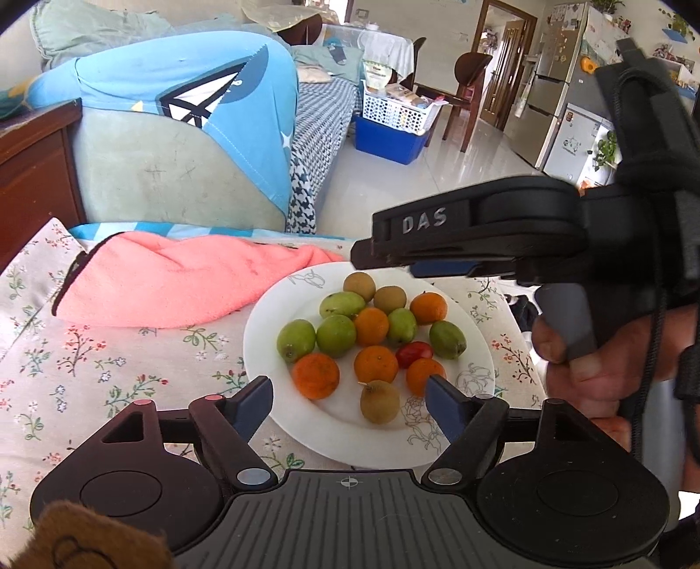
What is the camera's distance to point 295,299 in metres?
0.283

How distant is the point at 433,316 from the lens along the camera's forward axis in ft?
0.913

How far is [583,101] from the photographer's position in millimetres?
1826

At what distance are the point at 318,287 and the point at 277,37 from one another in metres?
1.769

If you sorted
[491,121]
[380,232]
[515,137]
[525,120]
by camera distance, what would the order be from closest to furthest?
[380,232]
[525,120]
[515,137]
[491,121]

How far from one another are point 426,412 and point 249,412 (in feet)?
0.512

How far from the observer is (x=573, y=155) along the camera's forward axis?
1.967m

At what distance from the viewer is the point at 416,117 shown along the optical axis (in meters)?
1.418

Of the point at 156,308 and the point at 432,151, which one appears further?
the point at 432,151

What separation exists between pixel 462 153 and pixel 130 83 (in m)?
2.331

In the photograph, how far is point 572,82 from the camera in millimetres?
1840

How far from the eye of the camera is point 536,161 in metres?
2.407

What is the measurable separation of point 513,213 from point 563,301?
2.12 inches

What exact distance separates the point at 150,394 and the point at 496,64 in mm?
5421

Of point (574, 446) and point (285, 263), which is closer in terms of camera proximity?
point (574, 446)

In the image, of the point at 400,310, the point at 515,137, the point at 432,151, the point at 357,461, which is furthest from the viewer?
the point at 515,137

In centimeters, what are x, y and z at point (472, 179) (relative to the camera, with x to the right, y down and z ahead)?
(70.1, -71.7, 171.1)

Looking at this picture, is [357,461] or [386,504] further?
[357,461]

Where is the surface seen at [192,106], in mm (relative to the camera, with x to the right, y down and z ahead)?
(-173, -215, 279)

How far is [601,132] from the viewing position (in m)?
1.617

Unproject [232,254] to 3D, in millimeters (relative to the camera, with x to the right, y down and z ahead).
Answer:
(-113, -46, 296)

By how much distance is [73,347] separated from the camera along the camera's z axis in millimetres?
206

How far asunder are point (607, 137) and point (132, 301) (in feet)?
8.927
